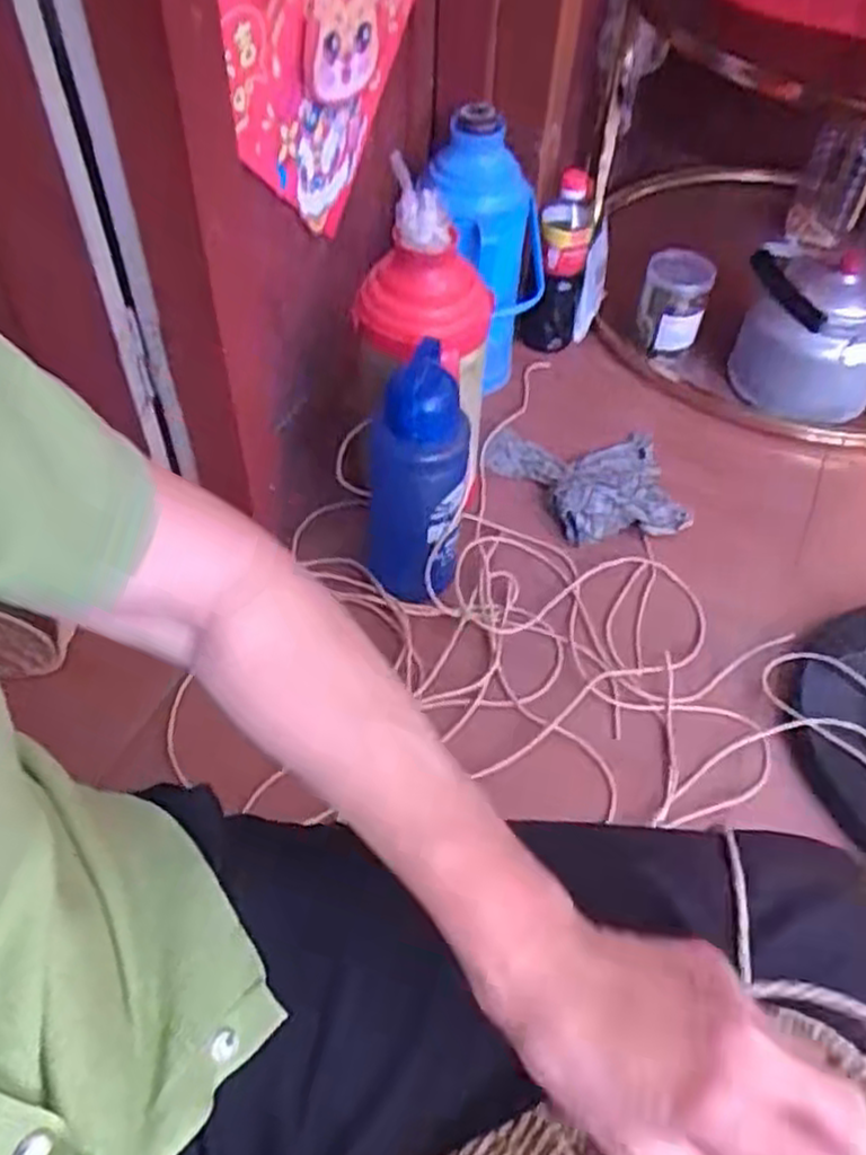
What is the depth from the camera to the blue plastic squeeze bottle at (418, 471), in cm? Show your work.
Opposite edges: (426, 338), (426, 603)
True size across the view ≈ 29.7 cm
Apparent size = 603 - 338 = 265 px
Focal length ≈ 840 px
Distance = focal length * true size / apparent size = 840 * 29.7 / 265 = 94.1 cm
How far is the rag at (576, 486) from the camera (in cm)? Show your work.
Opposite edges: (485, 445), (690, 523)
True size across the view ≈ 30.7 cm
Apparent size = sqrt((690 - 485)^2 + (523 - 445)^2) = 219 px
Distance = focal length * true size / apparent size = 840 * 30.7 / 219 = 117.8 cm
